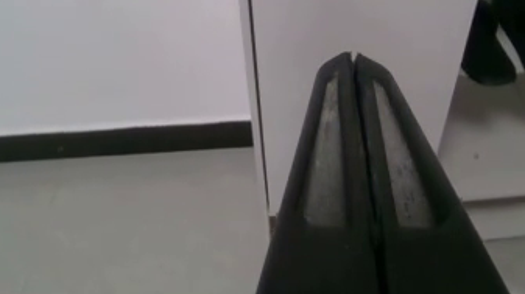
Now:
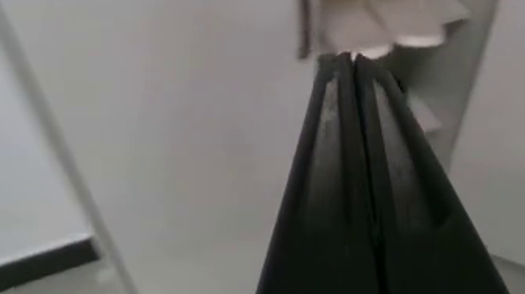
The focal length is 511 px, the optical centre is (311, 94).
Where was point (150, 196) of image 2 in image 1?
[315, 31]
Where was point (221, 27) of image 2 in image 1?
out of view
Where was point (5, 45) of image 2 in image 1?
out of view
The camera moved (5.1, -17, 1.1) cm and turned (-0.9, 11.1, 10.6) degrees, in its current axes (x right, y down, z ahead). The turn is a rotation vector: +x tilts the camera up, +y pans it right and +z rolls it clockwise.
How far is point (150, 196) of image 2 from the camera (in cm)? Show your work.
Match in image 1: (315, 31)
Lens distortion: small
Corrected for the turn = (315, 31) rotated by (0.9, -11.1, -10.6) degrees = (203, 31)
Disparity in y = 31 − 196 = -165 px
Pixels from centre = 31 − 94 = -63 px
Depth = (focal length × move down − pixels from centre × move ahead) ÷ disparity = (511 × (-17) − (-63) × 1.1) ÷ (-165) = (-8687 − (-69.3)) ÷ (-165) = -8617.7 ÷ (-165) = 52.2 cm
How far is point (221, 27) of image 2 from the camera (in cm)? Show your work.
Match in image 1: out of view, so can't triangulate
Estimated depth ≈ 42.1 cm
